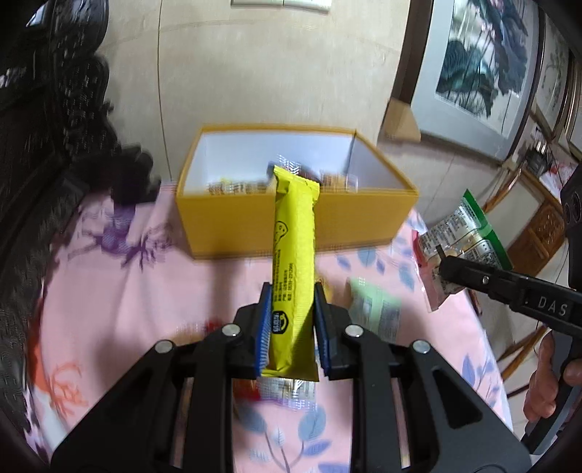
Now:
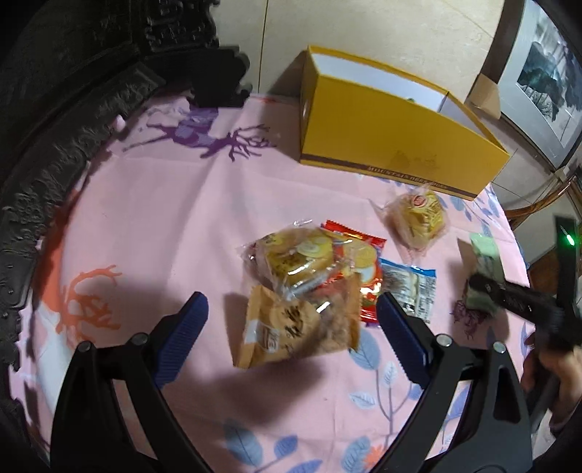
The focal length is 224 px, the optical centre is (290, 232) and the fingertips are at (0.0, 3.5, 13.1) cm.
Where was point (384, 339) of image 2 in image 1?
[268, 412]
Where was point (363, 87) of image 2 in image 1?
[225, 197]
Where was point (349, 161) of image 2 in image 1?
[236, 251]
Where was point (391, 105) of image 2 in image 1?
[260, 202]
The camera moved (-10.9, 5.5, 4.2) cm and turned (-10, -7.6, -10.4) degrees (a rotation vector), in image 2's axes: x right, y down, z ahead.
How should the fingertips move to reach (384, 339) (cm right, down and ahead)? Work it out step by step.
Same point in image 1: (268, 412)
Lens distortion: too large to triangulate
Depth by eye ≈ 16.7 cm
Right of the camera ≈ 8.2 cm
Down from the camera ≈ 9.4 cm
From the fingertips = (right, down, depth) - fingertips = (8.2, 9.4, 16.7) - (0.0, 3.5, 13.1) = (8.2, 5.9, 3.6) cm
Between the fingers? no
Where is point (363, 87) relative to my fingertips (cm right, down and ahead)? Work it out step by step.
Same point in image 1: (225, 197)
Lens distortion: too large to triangulate
Depth by eye ≈ 17.9 cm
Right of the camera ≈ 7.2 cm
Down from the camera ≈ -14.2 cm
From the fingertips = (right, down, depth) - fingertips = (7.2, -14.2, 17.9) - (0.0, 3.5, 13.1) = (7.2, -17.7, 4.8) cm
Between the fingers? no
